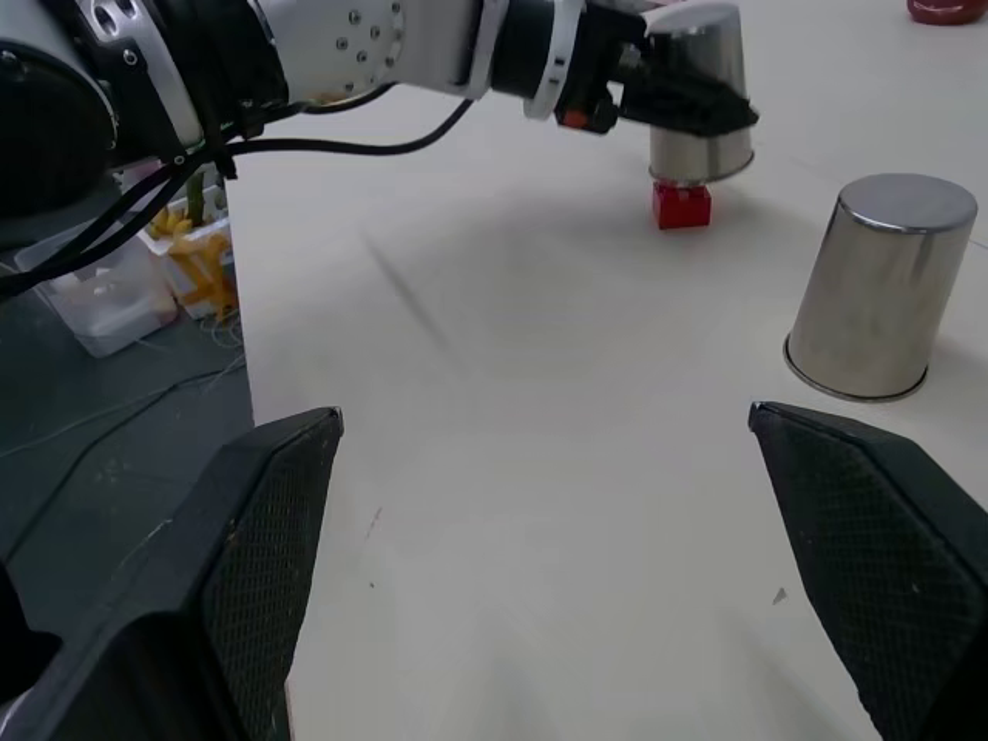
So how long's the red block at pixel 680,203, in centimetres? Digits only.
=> 3
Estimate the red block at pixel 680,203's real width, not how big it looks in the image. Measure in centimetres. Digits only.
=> 2
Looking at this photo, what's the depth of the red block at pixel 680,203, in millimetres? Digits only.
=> 357
